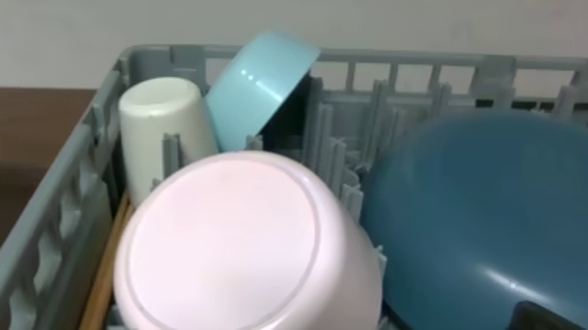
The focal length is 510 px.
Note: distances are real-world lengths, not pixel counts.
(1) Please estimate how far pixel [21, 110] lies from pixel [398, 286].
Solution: 45.6 centimeters
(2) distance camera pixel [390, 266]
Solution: Looks like 28.3 centimeters.
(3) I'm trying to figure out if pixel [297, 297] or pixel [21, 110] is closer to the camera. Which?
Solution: Pixel [297, 297], I think.
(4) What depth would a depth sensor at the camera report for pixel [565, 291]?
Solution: Close to 23.7 centimeters.
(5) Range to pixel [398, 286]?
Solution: The camera is 27.9 centimeters from pixel [398, 286].
